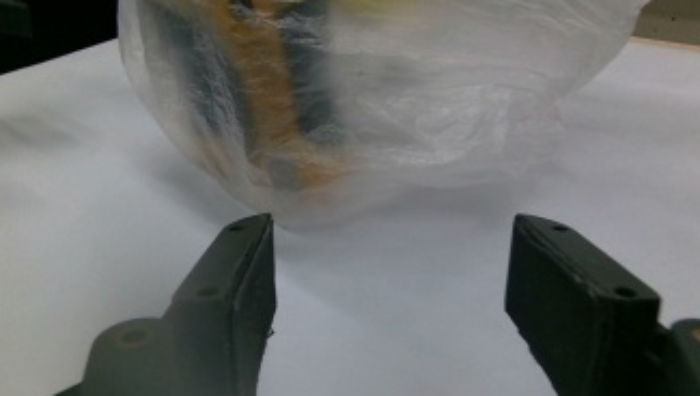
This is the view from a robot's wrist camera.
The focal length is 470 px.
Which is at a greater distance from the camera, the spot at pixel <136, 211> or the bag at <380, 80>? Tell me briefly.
The spot at pixel <136, 211>, by depth.
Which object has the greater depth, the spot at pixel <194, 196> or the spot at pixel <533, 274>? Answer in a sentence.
The spot at pixel <194, 196> is more distant.
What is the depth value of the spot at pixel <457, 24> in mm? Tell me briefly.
Looks like 208 mm.
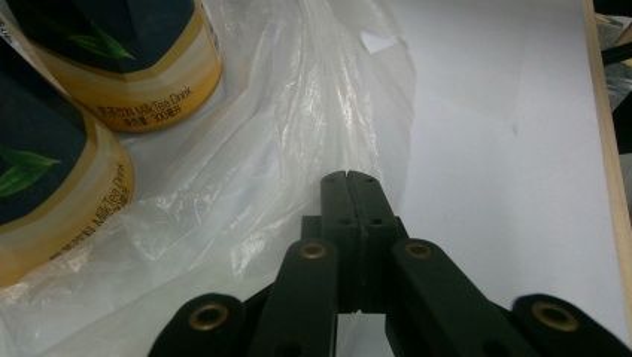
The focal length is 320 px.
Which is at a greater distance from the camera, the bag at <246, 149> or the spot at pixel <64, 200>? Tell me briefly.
The bag at <246, 149>, by depth.
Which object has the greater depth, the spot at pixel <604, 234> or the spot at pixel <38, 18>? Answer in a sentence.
The spot at pixel <604, 234> is more distant.
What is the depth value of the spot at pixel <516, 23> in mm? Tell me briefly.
Looks like 173 mm.
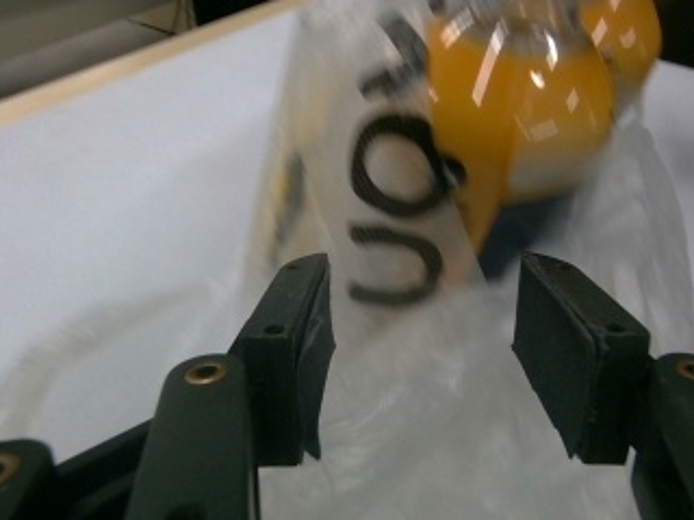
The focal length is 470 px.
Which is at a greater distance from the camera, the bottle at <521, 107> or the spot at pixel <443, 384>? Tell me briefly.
The spot at pixel <443, 384>, by depth.
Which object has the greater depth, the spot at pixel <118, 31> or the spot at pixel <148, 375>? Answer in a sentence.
The spot at pixel <118, 31> is more distant.
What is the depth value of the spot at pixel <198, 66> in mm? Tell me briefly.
Looks like 388 mm.
